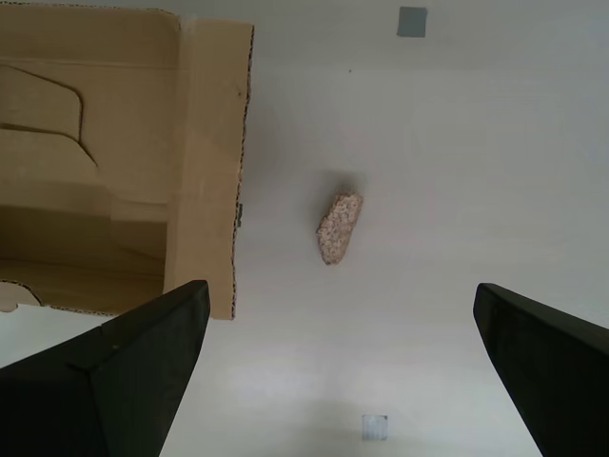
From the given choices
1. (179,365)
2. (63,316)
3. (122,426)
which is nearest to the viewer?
(122,426)

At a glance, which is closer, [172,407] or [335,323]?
[172,407]

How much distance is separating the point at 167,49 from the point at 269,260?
202mm

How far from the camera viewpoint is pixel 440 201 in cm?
33.7

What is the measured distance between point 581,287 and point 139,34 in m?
0.434

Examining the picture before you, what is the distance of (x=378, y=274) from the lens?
0.346 metres

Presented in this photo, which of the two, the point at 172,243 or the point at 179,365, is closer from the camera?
the point at 179,365

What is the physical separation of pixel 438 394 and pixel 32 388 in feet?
1.210

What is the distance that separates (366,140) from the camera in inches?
13.23

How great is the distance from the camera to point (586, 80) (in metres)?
0.319

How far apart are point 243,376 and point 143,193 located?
20.0 cm

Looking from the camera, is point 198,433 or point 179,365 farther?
point 198,433

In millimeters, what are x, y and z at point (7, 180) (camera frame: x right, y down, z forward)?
(-292, -48, 350)

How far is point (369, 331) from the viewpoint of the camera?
350 mm

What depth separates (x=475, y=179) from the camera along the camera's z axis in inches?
13.10

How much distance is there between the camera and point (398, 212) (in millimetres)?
340

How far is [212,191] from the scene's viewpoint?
20.2cm

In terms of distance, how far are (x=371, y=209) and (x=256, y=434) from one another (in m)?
0.249

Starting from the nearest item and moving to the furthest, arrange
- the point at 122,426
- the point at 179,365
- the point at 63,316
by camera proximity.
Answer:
the point at 122,426, the point at 179,365, the point at 63,316

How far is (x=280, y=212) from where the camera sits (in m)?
0.347

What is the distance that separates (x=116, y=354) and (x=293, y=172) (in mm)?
290

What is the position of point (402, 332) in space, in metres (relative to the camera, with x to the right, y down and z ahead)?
(0.087, 0.097, 0.349)

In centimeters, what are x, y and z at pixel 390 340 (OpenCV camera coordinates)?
(7.6, 10.5, 35.0)
